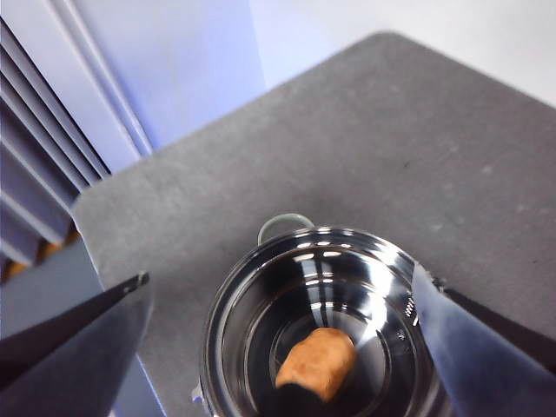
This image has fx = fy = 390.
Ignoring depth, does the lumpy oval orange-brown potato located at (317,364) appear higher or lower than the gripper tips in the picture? lower
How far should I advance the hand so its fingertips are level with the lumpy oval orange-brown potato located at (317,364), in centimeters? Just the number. 18.3
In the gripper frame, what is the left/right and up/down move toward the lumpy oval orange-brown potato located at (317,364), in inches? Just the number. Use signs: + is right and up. 1.3, -8.1
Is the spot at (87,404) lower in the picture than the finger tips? yes
